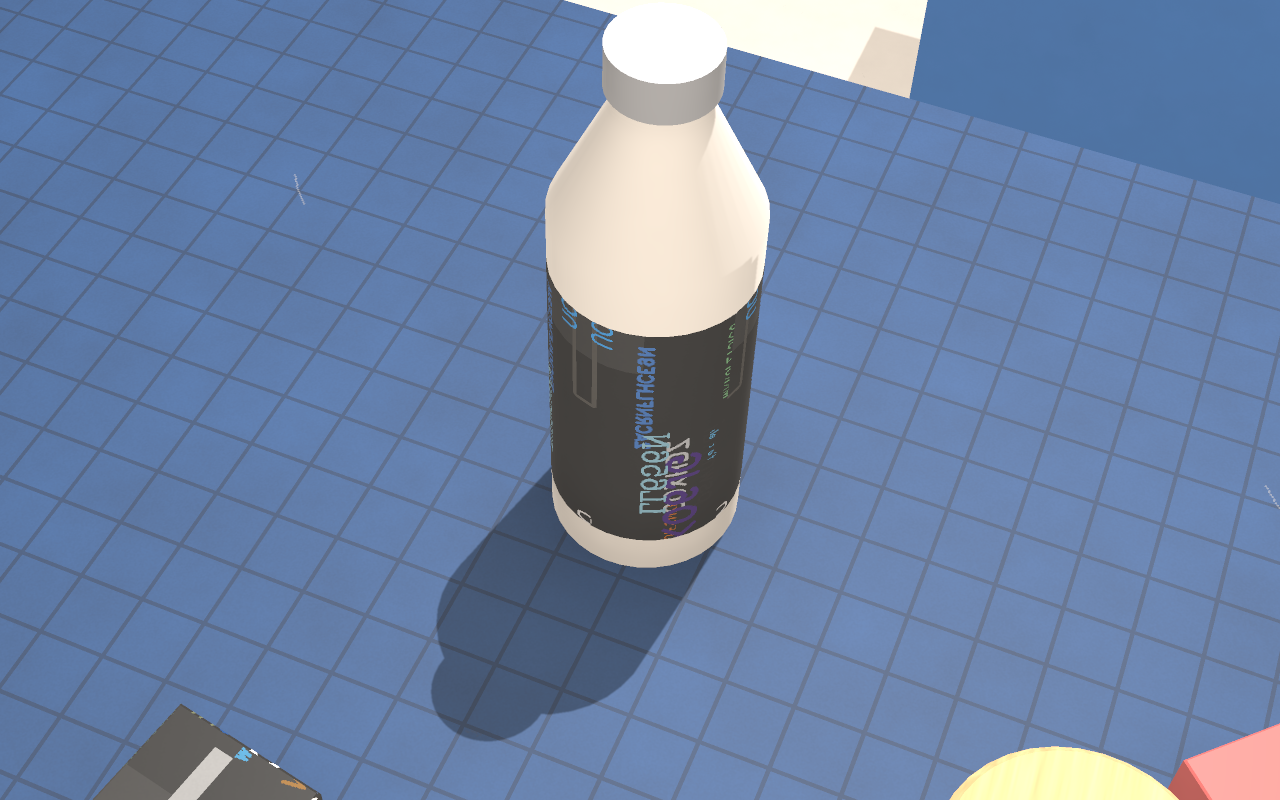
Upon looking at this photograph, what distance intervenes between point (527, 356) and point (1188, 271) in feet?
0.782

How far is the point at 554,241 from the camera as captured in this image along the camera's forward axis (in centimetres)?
46.0

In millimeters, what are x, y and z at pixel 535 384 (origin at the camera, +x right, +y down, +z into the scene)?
(-35, -5, 593)

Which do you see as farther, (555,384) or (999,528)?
(999,528)

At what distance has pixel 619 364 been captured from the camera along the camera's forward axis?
0.474 m

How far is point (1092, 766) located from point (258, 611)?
0.257 metres

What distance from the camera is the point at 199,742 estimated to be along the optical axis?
0.465 metres

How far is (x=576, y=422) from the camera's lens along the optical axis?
506 millimetres

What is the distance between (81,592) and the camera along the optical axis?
538mm

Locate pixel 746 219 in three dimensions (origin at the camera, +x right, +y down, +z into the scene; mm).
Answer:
(27, -46, 454)

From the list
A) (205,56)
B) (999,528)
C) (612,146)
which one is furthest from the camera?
(205,56)

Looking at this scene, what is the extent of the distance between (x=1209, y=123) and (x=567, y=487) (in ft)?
2.823

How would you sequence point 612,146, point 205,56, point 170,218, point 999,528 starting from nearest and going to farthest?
point 612,146, point 999,528, point 170,218, point 205,56

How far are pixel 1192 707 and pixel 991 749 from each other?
0.063m

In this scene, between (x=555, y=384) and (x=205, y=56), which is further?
(x=205, y=56)

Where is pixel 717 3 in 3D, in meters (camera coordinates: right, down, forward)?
(0.095, -0.487, 2.178)

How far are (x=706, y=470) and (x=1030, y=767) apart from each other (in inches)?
5.91

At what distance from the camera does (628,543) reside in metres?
0.539

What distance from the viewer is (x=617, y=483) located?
51.6 cm

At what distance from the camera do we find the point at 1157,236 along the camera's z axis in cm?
64.3

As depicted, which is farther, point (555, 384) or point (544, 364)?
point (544, 364)

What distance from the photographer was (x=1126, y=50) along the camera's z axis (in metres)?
1.234

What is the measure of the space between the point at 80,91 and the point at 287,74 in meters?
0.078
